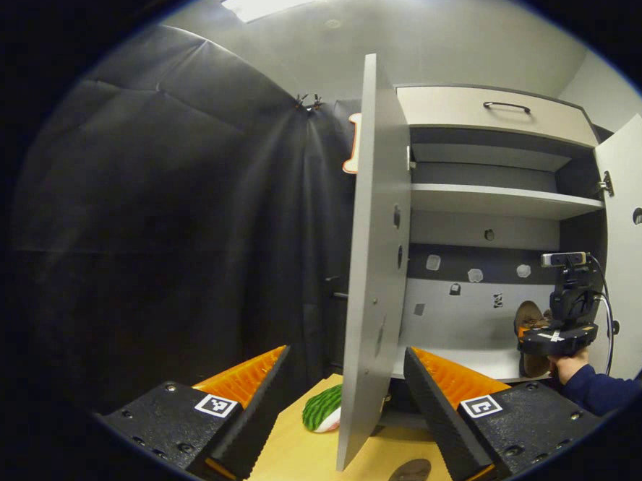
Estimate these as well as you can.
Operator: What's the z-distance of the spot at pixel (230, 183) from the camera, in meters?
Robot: Roughly 0.583m from the viewpoint.
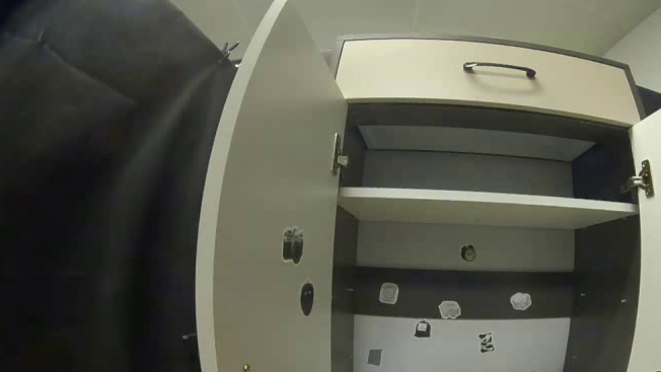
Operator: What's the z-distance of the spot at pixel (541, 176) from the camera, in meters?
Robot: Roughly 0.580m from the viewpoint.
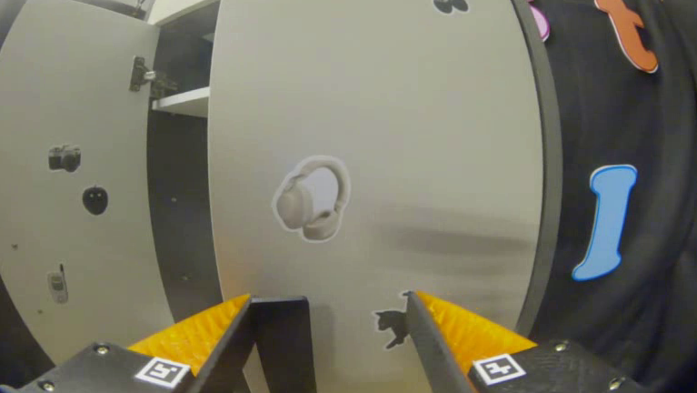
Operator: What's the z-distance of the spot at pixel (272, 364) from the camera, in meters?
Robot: Roughly 0.143m from the viewpoint.
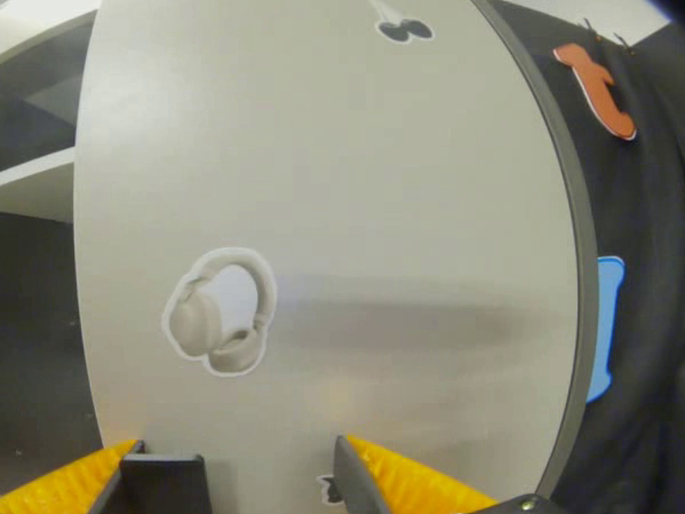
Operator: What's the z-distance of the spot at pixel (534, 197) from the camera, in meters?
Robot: Roughly 0.174m from the viewpoint.
